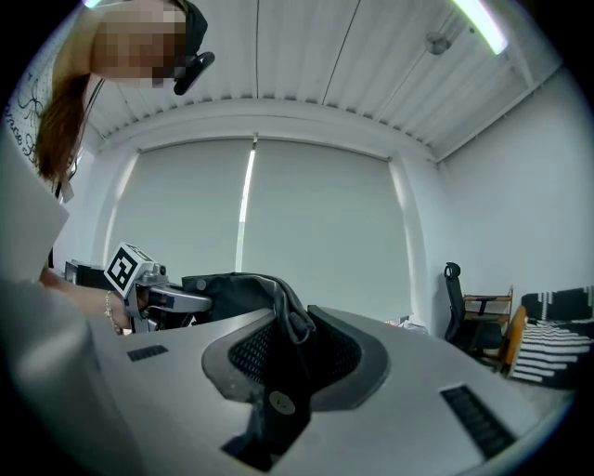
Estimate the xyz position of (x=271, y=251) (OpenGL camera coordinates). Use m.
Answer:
(-0.219, -0.128, -1.162)

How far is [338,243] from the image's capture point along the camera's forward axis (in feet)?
4.165

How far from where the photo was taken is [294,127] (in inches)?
53.03

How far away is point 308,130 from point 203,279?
1767mm

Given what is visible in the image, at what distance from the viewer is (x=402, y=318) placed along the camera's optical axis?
1239 millimetres

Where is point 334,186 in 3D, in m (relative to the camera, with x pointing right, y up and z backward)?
(0.390, 0.524, -1.402)

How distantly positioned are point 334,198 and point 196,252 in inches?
54.73

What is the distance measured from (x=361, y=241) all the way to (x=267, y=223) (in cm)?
91.3

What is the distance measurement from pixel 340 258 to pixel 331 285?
0.832ft

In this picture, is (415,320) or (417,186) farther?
(417,186)

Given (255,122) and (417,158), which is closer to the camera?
(255,122)

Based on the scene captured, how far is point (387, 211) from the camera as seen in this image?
57.17 inches

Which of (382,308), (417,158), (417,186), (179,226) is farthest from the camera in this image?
(417,158)

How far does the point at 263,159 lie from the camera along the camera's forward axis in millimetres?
1345

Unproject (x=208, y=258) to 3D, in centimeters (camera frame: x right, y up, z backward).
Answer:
(-75.3, -19.2, -106.2)

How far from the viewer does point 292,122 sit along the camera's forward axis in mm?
1305

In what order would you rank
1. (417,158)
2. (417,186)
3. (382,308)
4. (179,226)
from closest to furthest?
(179,226) < (382,308) < (417,186) < (417,158)

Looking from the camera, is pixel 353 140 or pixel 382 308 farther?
pixel 353 140

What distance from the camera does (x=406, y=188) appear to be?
4.660 ft

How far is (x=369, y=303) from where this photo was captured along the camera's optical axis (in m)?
1.183

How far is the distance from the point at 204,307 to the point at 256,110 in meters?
1.796

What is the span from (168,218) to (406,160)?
111.65 inches

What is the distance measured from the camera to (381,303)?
1201mm
